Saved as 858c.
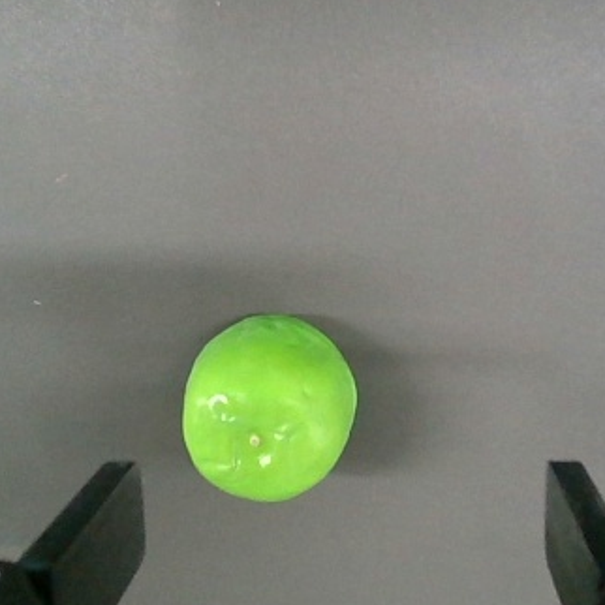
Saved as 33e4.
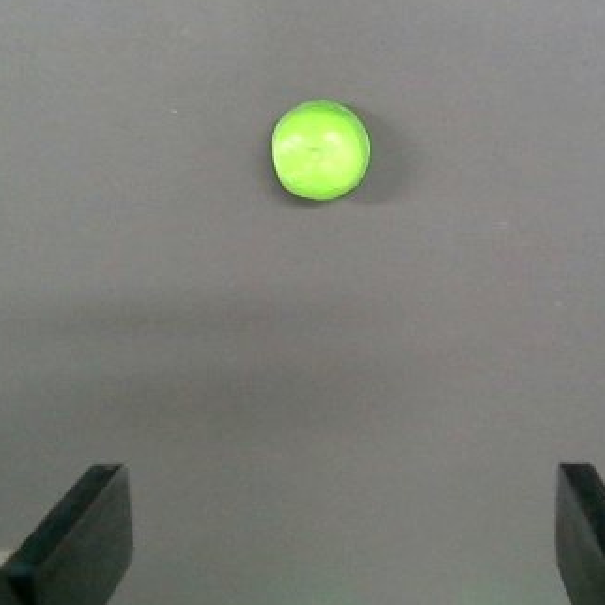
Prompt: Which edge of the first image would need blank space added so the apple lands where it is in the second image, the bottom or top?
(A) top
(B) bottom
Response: B

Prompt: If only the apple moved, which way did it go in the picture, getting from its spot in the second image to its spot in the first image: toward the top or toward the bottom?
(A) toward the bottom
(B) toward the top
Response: A

